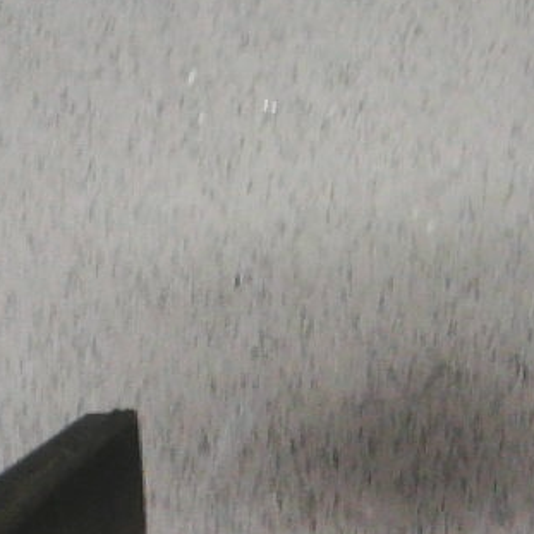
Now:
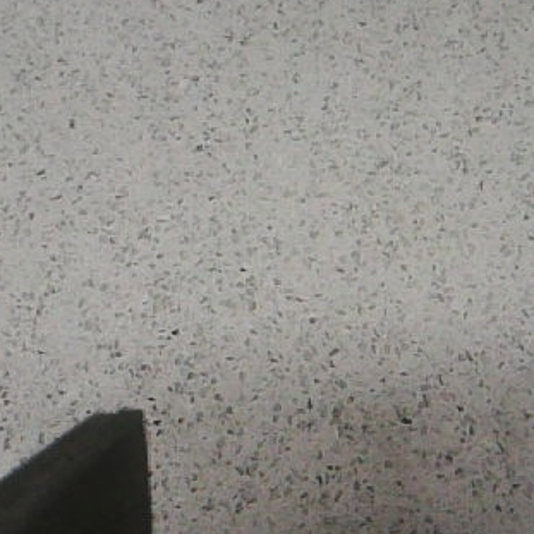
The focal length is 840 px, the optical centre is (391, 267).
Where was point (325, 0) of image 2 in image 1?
[377, 185]
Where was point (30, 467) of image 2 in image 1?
on the gripper
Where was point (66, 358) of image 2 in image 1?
out of view
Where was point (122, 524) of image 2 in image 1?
on the gripper
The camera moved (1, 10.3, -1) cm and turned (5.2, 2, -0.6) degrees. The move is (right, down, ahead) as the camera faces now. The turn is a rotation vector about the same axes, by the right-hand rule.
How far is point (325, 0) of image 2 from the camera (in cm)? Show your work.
Same point in image 1: (377, 185)
Lens distortion: small
Without the rotation = (377, 185) rotated by (-5.2, -2, 0.6) degrees = (348, 261)
Disparity in y = 261 - 0 = 261 px
Pixels from centre = 261 - 267 = -6 px
Depth = (focal length * move down - pixels from centre * move ahead) / disparity = (840 * 10.3 - (-6) * (-1)) / 261 = (8652 - 6) / 261 = 8646 / 261 = 33.1 cm
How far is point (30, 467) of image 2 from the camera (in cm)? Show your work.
Same point in image 1: it moves with the camera, so can't triangulate
Estimated depth ~ 9.0 cm
